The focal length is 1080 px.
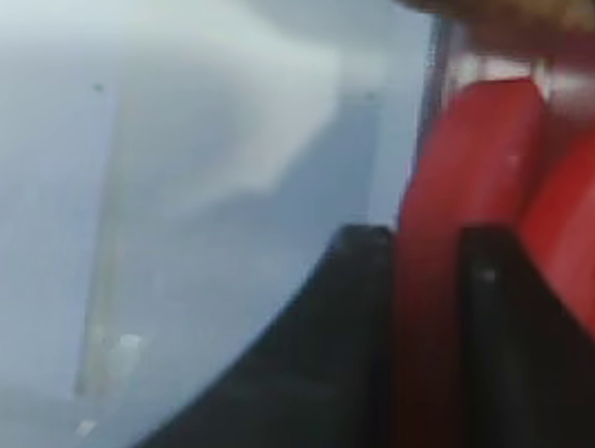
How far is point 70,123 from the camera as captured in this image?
0.620 feet

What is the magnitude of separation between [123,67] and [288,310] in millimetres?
97

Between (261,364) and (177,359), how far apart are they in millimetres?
112

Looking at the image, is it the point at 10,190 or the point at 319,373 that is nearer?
the point at 319,373

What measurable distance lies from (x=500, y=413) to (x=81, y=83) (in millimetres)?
123

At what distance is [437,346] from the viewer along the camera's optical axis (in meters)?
0.115

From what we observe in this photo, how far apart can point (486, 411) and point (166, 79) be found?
0.109m

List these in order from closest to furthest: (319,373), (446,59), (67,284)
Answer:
(319,373) < (446,59) < (67,284)

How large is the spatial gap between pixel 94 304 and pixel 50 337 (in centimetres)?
1.0

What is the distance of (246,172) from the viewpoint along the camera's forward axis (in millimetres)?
187

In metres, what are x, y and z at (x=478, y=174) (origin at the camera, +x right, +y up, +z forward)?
(0.019, 0.005, 0.117)

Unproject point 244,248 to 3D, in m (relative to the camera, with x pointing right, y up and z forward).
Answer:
(-0.009, -0.004, 0.191)

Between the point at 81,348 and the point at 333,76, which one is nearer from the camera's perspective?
the point at 333,76

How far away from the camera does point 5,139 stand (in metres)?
0.192

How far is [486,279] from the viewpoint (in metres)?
0.103

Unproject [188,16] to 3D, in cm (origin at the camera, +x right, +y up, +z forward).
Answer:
(-1.8, 3.4, 18.0)

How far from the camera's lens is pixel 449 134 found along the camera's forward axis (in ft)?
0.397

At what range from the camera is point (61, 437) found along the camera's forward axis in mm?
207

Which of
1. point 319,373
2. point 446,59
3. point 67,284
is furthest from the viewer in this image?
point 67,284

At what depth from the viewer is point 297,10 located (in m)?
0.177

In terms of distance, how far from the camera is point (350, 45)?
0.177 meters

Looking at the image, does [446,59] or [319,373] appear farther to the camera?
[446,59]

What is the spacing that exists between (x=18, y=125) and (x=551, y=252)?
4.00 inches
